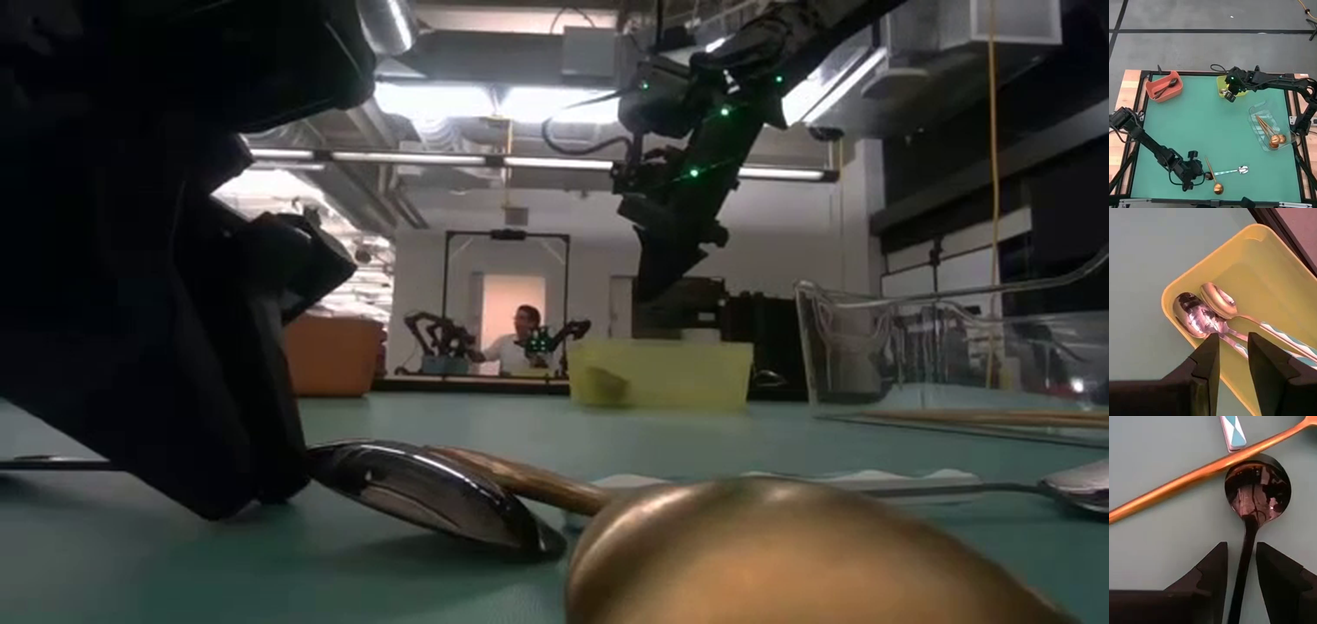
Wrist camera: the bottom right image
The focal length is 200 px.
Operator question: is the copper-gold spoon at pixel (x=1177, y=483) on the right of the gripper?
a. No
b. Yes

a.

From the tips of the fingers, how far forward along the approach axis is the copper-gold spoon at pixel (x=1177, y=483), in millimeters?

13mm

